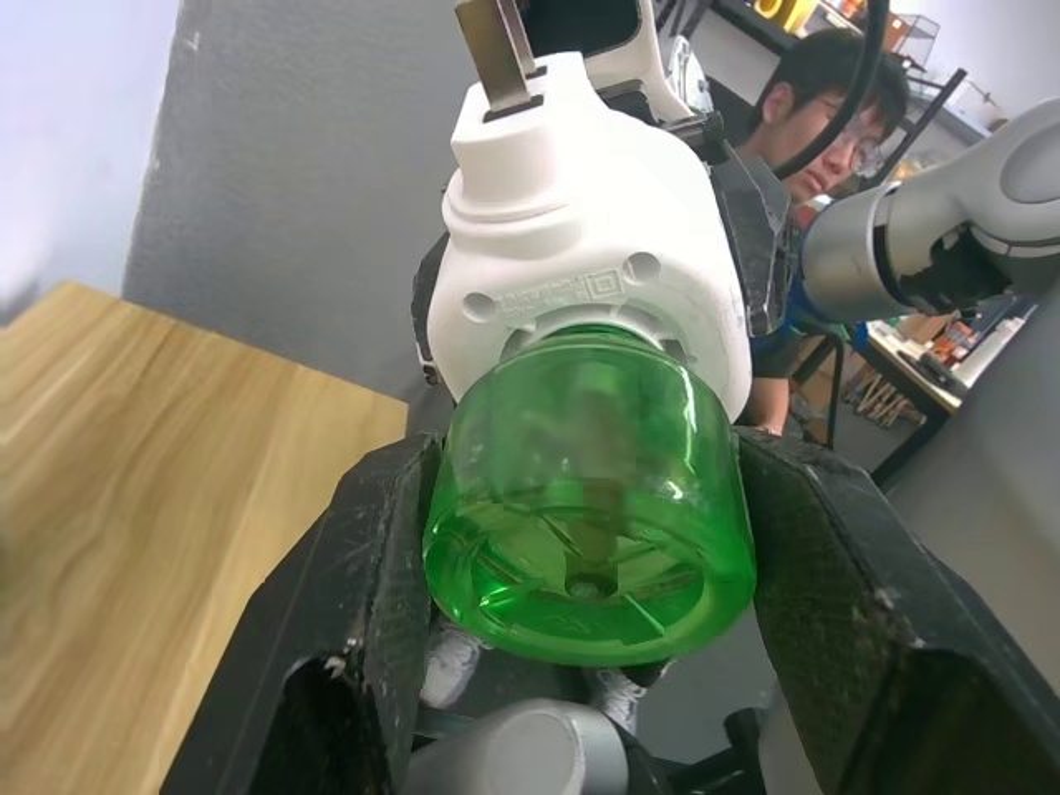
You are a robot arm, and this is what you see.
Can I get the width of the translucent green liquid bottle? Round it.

4 centimeters

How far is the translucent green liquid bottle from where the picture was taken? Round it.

8 centimeters

